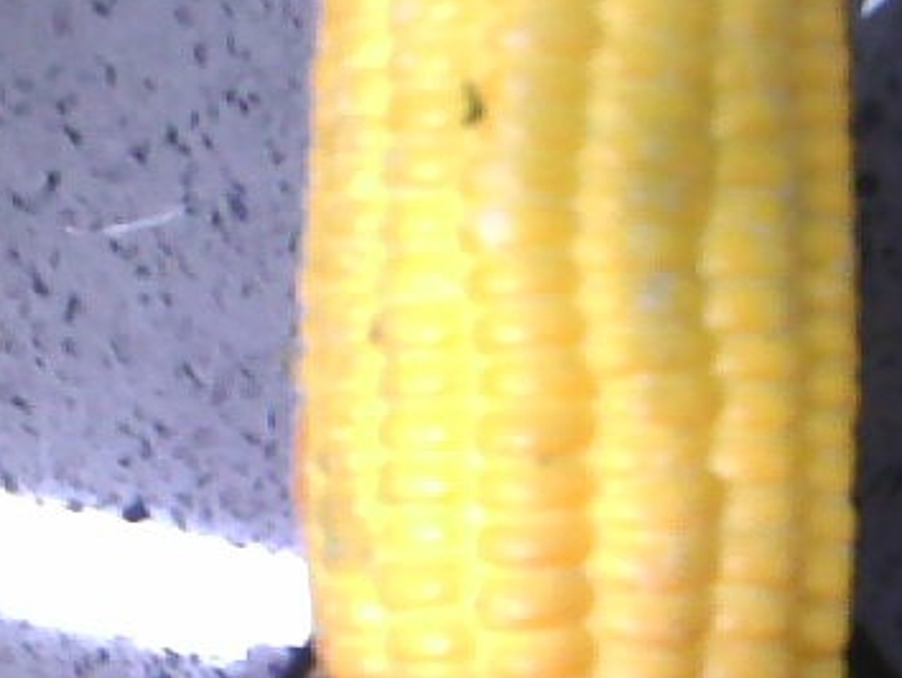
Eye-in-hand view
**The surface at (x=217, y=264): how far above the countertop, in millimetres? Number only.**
0

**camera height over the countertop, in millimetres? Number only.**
139

